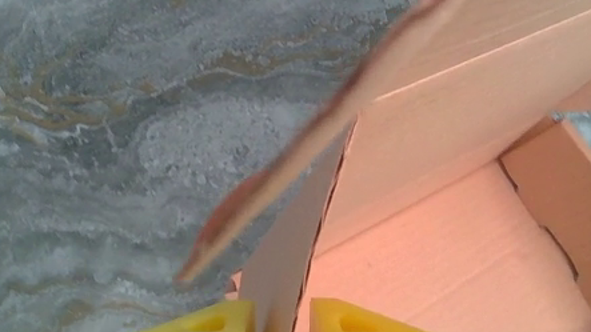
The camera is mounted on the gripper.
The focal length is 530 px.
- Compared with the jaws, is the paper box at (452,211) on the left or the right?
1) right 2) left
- 1
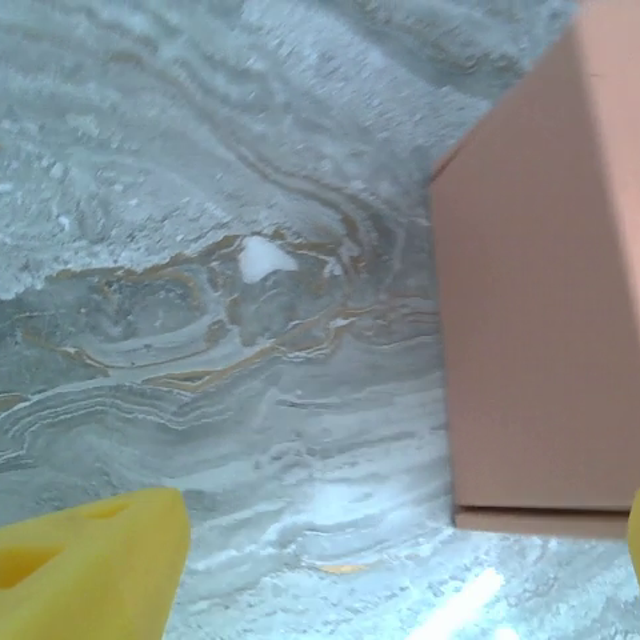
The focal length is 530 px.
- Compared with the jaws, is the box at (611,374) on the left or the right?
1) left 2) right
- 2
